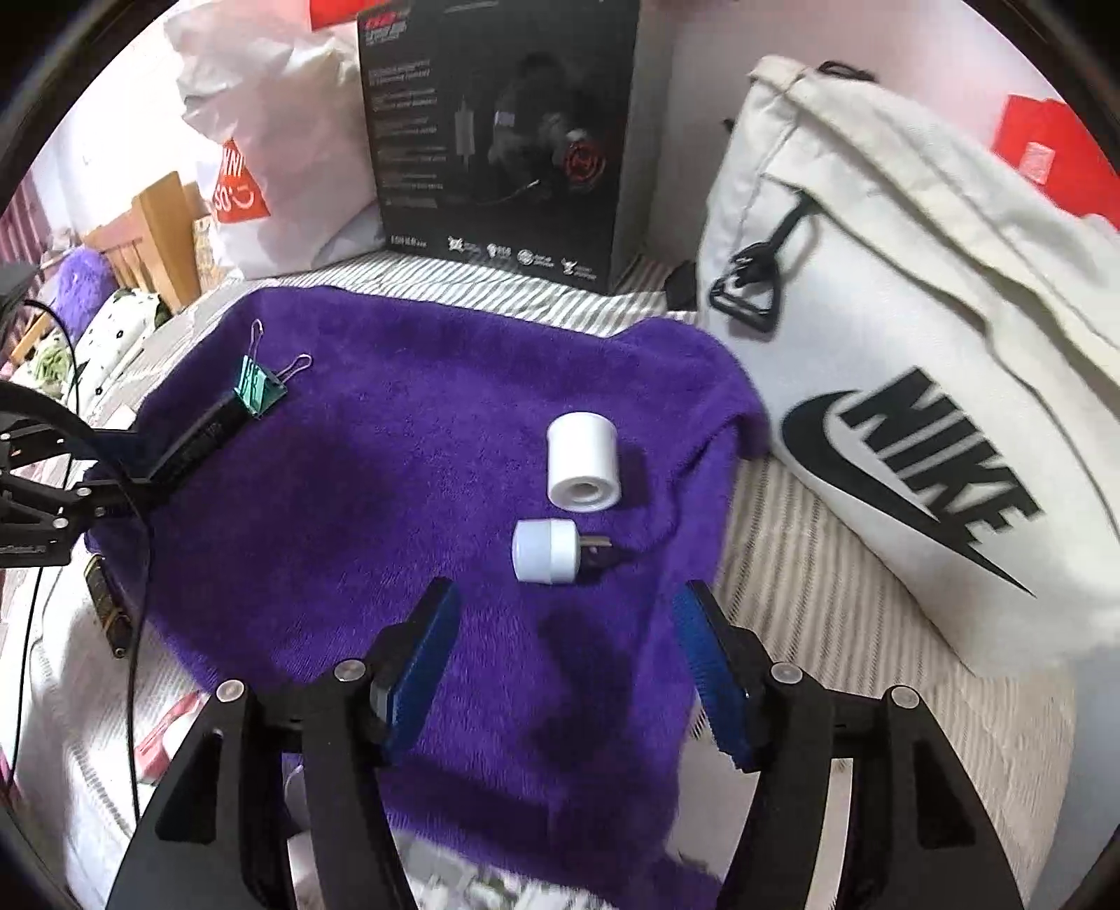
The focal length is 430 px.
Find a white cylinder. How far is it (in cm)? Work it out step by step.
Location: (581, 440)
Edges: (583, 412), (585, 511)
Span in the image = √((585 − 583)² + (511 − 412)²) = 99 px
Actual span ≈ 4.1 cm
Depth = focal length × actual span / span in the image = 430 × 4.1 / 99 = 17.8 cm
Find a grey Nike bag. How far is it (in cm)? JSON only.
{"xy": [931, 358], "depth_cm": 11.5}
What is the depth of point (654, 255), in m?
0.334
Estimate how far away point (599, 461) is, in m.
0.166
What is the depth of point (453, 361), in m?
0.221
